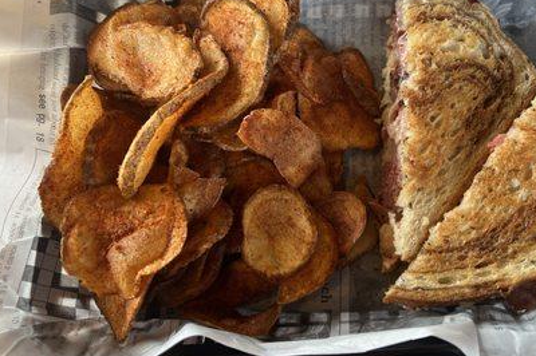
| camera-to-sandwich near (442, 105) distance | 49.3 cm |
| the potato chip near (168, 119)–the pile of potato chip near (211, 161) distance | 4.7 cm |
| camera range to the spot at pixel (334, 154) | 50.7 cm |
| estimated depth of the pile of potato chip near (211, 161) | 48.8 cm |
